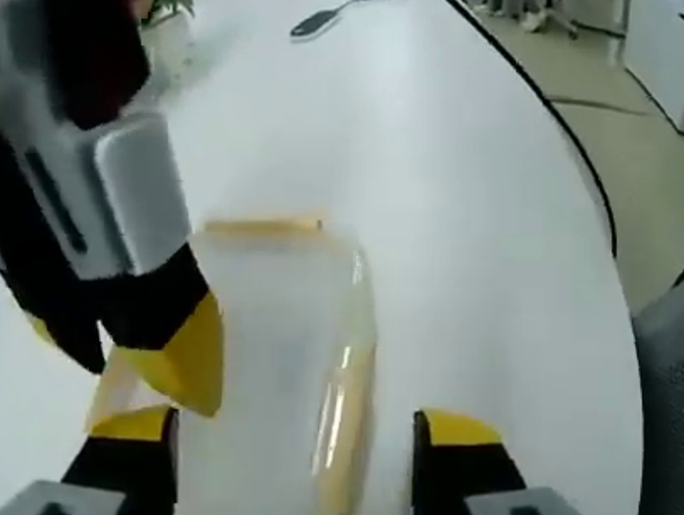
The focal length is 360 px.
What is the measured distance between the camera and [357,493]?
0.153 metres

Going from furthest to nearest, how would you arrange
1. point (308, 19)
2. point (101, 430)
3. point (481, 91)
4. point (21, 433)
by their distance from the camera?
point (308, 19)
point (481, 91)
point (21, 433)
point (101, 430)

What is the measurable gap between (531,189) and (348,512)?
0.822ft

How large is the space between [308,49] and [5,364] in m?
0.549

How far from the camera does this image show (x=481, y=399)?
0.172 meters

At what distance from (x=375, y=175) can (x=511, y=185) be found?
0.361 ft

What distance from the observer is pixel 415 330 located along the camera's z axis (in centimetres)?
20.1

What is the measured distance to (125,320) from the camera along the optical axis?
0.074 metres

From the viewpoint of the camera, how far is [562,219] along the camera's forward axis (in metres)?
0.227

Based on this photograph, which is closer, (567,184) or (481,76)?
(567,184)

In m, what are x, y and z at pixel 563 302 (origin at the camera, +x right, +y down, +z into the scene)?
(0.143, 0.029, 0.193)

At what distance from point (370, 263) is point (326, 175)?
0.304 ft

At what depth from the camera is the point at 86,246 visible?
0.060 meters

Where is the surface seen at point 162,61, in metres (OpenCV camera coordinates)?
(-0.260, -0.294, 0.420)

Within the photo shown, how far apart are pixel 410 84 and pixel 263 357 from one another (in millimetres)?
312

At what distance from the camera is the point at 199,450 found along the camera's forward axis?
17.4 centimetres

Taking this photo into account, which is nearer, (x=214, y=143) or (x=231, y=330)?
(x=231, y=330)

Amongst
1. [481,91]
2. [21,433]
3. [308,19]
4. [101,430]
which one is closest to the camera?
[101,430]

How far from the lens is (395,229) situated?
244 mm

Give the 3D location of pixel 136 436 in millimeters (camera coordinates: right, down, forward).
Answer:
(-56, 51, 78)

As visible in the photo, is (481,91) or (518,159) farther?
(481,91)

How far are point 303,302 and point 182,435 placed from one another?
11.5 cm

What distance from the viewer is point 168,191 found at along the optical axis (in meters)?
0.066
